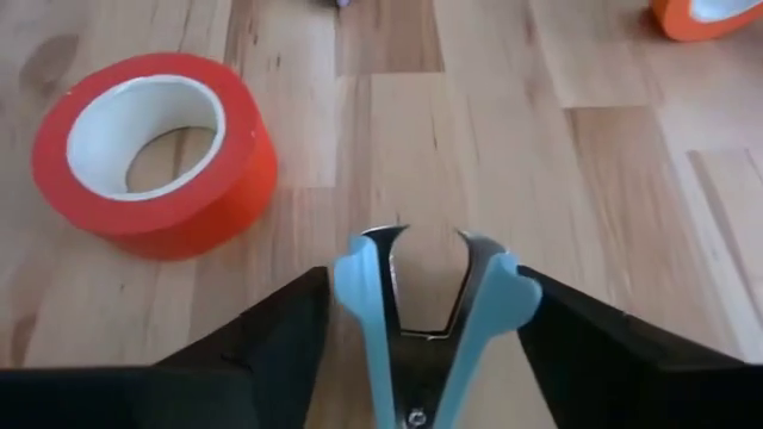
how far left right up down to get on the blue-winged staple remover at [413, 367]
[inches] Digits only. Positive means right and down.
[-0.2, +0.6]
Which horizontal and vertical shift centers the end effector on the red tape at [156, 148], in inches? Digits only. Use signs: + is right and down.
[-3.7, -1.2]
please estimate depth for the red tape at [156, 148]
[inches] Digits only.
5.5
